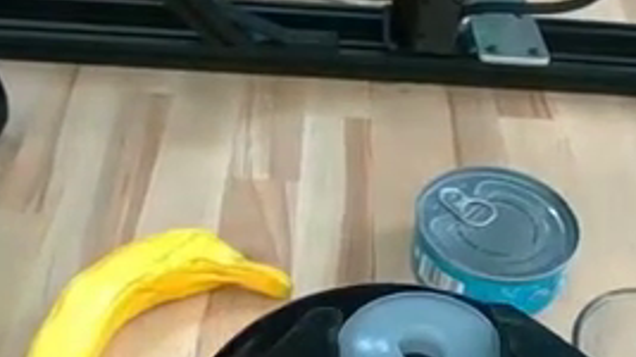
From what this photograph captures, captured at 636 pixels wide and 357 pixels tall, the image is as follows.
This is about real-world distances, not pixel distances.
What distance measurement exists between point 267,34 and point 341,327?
457 mm

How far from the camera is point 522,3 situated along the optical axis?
57.7cm

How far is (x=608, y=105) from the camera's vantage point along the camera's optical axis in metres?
0.544

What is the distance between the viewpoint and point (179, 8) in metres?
0.521

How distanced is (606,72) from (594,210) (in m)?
0.138

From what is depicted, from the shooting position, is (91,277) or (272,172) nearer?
(91,277)

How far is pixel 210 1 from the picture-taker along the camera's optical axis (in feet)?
1.713

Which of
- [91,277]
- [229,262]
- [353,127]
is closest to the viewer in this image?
[91,277]

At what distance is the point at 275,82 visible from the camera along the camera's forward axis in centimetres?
54.7

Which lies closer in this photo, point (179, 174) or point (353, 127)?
point (179, 174)

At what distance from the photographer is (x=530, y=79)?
54.8 centimetres

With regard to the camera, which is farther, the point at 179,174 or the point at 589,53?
the point at 589,53

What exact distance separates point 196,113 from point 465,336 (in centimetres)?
43.7

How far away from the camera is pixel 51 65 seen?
1.803 ft

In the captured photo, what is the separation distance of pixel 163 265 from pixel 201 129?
5.81 inches

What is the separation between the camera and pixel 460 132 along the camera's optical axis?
51.2 centimetres

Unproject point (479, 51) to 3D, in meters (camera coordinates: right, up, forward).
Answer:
(0.114, 0.089, 0.544)

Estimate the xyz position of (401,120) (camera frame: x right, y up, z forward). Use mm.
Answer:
(56, 39, 519)

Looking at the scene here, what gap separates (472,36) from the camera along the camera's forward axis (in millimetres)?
556

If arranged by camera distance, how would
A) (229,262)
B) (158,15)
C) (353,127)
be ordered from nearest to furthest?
(229,262) < (353,127) < (158,15)

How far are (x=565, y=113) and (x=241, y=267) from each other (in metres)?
0.274

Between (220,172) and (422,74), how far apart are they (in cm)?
17.0

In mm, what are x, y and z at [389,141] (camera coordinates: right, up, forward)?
(47, 23, 500)
